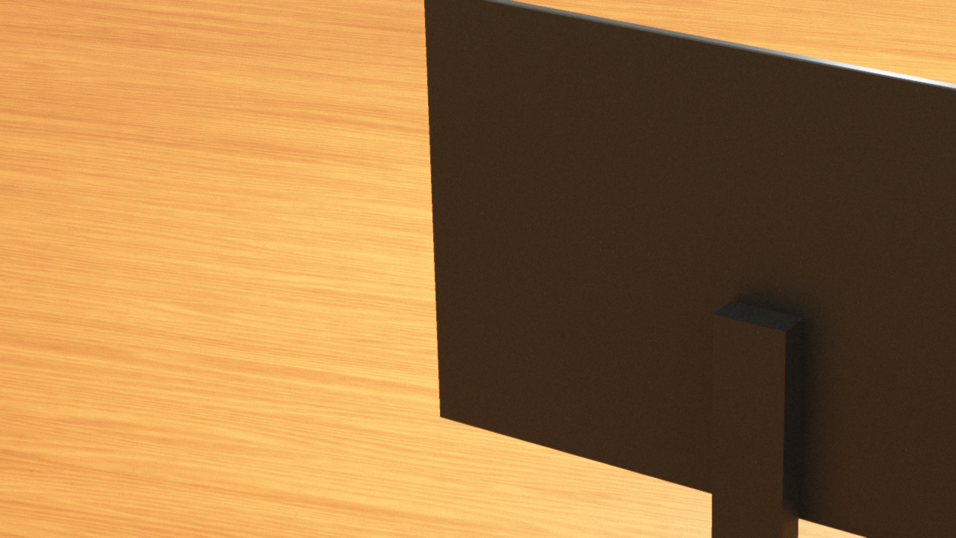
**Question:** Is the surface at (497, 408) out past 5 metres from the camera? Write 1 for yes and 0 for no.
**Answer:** 0

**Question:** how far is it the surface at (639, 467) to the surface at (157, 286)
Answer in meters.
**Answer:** About 0.75 metres, straight-line.

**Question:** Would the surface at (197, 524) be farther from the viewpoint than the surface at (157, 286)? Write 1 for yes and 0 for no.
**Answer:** 0

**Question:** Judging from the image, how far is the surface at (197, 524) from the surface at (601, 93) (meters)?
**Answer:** Roughly 0.54 metres in a straight line.

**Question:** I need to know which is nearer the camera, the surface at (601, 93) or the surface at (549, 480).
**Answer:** The surface at (601, 93) is closest.

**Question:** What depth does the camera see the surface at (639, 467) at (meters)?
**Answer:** 2.03 metres from the camera.

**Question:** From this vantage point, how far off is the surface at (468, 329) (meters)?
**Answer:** Its depth is about 2.07 metres.

